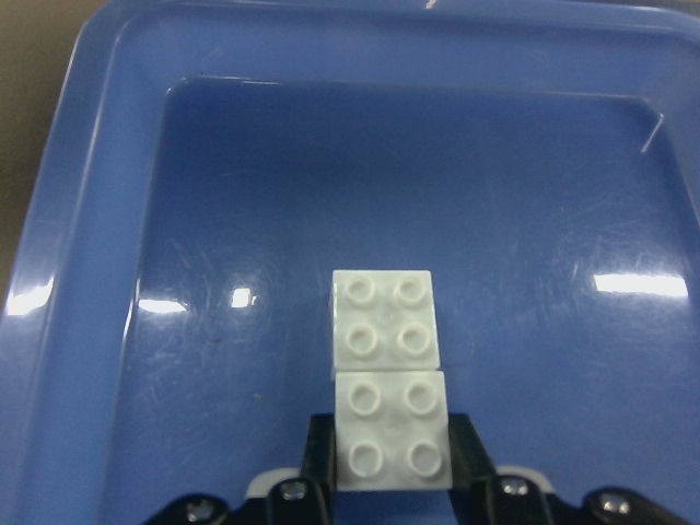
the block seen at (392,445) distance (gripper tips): 0.02 m
